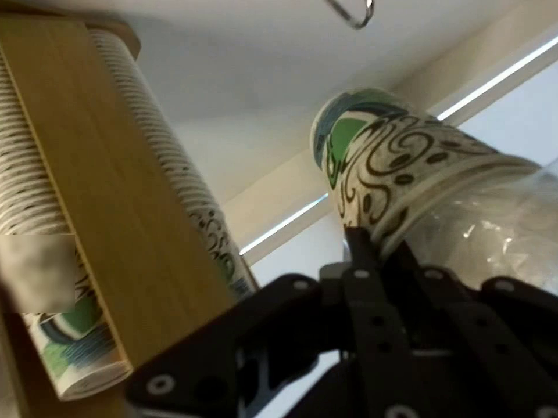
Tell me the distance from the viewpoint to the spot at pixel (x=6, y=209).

38.4 centimeters

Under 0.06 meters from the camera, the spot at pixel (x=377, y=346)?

no

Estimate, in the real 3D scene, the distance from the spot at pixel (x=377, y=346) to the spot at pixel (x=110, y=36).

55.5 centimeters

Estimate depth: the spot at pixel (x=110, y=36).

53.4 centimeters

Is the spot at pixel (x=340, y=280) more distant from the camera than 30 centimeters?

no

